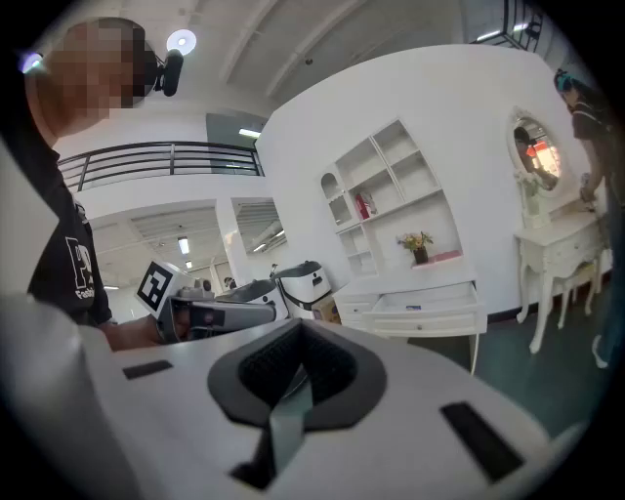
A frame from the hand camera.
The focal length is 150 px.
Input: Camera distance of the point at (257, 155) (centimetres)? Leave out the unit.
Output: 266.2
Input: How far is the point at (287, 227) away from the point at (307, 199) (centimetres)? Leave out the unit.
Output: 62.1
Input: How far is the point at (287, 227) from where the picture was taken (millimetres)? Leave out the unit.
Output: 2379
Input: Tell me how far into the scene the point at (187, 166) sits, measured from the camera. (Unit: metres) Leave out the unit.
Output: 1.797
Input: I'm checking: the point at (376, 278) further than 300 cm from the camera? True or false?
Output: False.
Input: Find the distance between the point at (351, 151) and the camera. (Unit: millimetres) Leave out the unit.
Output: 1172
